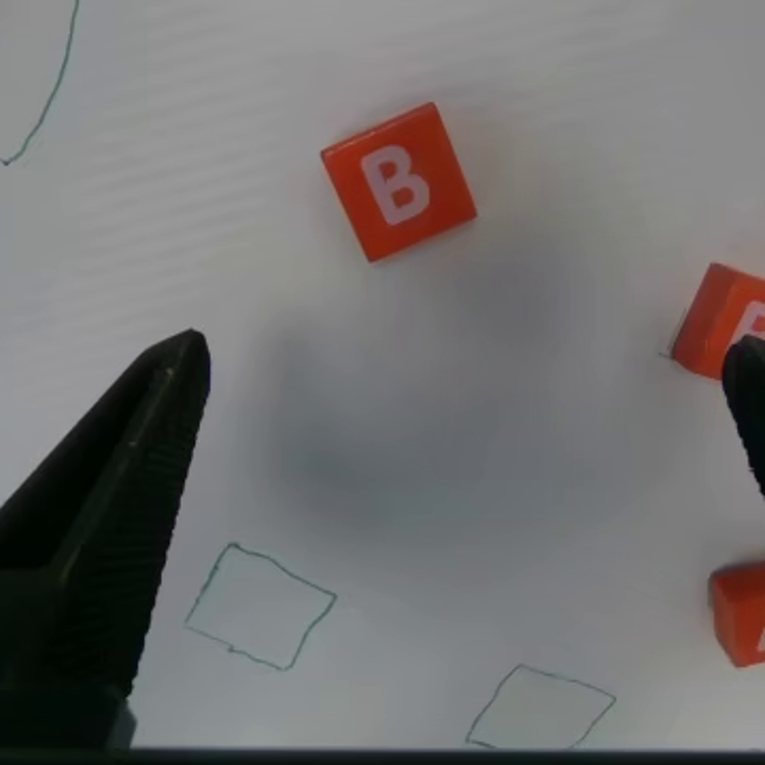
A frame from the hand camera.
Query: Which way must the pen-drawn square at <258, 613> move to reach the block at <394, 171>, left or right? Answer in JSON.
Result: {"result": "right"}
Query: To head to the block at <394, 171>, should the pen-drawn square at <258, 613> move down or up in the image? Answer in JSON.
Result: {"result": "up"}
Query: Does the block at <394, 171> measure narrower than 6.6 cm? Answer in JSON.
Result: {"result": true}
Query: Is the pen-drawn square at <258, 613> wider than 2 cm in width? Answer in JSON.
Result: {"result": true}
